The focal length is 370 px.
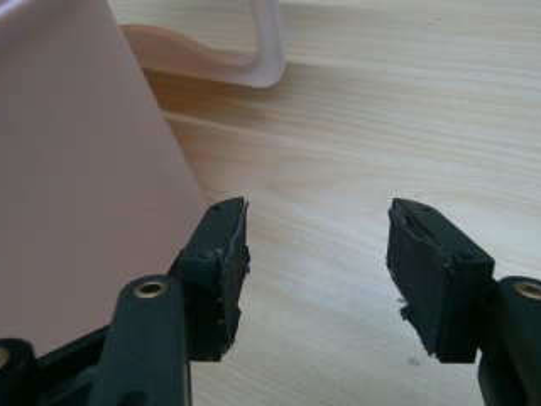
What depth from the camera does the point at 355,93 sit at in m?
0.239

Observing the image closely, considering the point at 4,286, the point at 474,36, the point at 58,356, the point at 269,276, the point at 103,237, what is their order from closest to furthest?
the point at 58,356, the point at 4,286, the point at 103,237, the point at 269,276, the point at 474,36

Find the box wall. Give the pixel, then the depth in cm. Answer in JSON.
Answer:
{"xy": [44, 170], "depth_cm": 10.6}

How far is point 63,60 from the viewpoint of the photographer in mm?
97

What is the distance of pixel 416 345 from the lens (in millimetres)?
143

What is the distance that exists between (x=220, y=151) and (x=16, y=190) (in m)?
0.137

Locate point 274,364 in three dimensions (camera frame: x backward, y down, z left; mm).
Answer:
(-150, 66, -2)

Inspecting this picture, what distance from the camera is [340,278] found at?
0.166m

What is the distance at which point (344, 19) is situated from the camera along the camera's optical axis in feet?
0.970

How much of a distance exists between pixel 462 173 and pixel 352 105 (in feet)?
0.266

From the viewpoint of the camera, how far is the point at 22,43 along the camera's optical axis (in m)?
0.088

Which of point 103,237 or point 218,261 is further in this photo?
point 103,237

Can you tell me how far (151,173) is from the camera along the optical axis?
140 mm

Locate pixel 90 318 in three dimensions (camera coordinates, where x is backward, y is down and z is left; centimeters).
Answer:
(-12.7, 4.0, 6.1)

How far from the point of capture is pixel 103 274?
0.124 metres

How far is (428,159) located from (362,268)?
0.247 feet

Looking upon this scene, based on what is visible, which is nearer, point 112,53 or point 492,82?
point 112,53

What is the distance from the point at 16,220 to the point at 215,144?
0.141 metres
